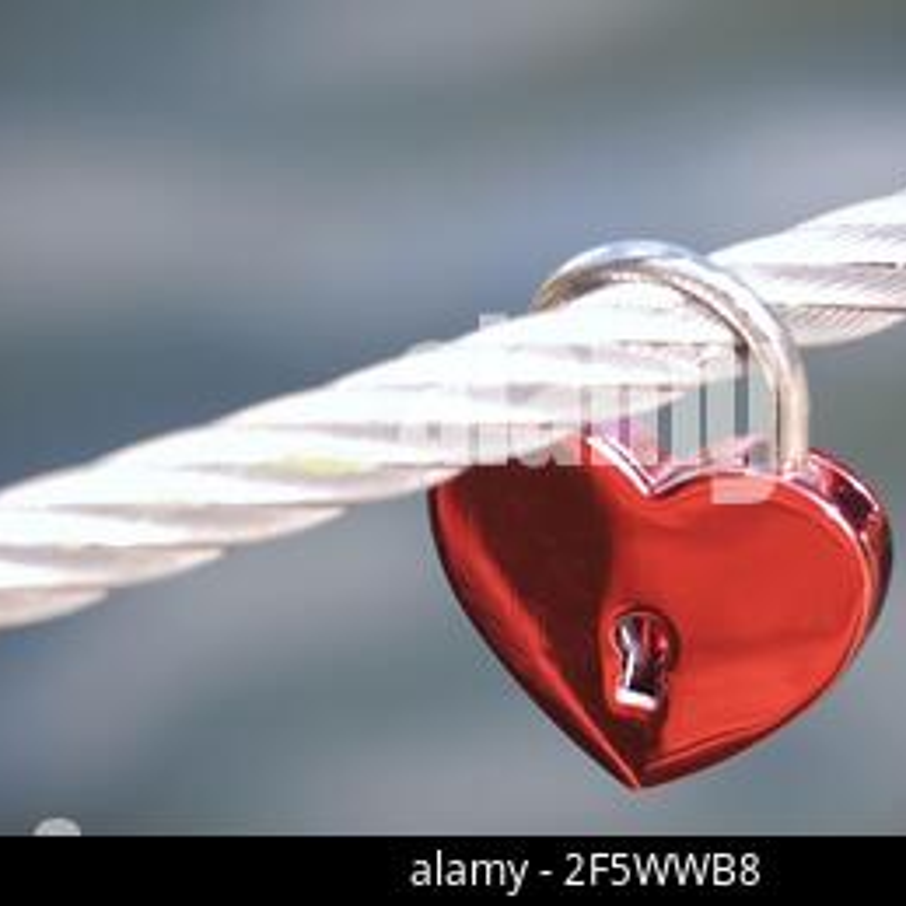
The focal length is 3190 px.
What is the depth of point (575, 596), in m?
0.276
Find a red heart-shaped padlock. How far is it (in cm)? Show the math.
Position in the image: (666, 596)
Opposite edges: (449, 575), (876, 610)
Size in pixels = sqrt((876 - 449)^2 + (610 - 575)^2) = 428 px
True size: about 3.7 cm
Distance from the camera = focal length * true size / size in pixels = 3190 * 3.7 / 428 = 27.6 cm
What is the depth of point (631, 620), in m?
0.278
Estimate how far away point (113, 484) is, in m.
0.239
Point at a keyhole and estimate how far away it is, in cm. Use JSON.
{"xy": [645, 659], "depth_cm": 28.0}
